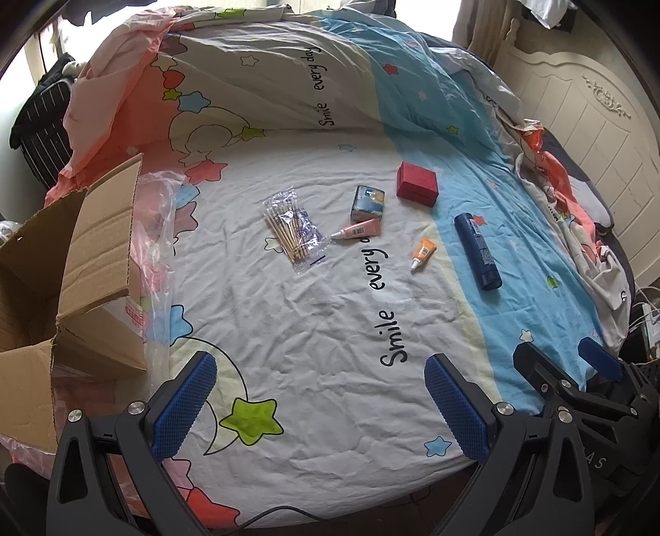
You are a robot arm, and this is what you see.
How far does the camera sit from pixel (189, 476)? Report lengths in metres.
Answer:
Close to 0.192 m.
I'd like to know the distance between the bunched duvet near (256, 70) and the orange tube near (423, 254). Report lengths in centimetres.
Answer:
Just about 46.1 cm.
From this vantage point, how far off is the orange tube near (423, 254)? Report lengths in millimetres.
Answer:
The depth is 338 mm.
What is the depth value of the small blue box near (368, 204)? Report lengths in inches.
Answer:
The small blue box near (368, 204) sits about 14.1 in away.
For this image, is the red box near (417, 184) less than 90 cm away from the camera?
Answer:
Yep.
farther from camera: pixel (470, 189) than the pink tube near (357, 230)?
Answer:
Yep.
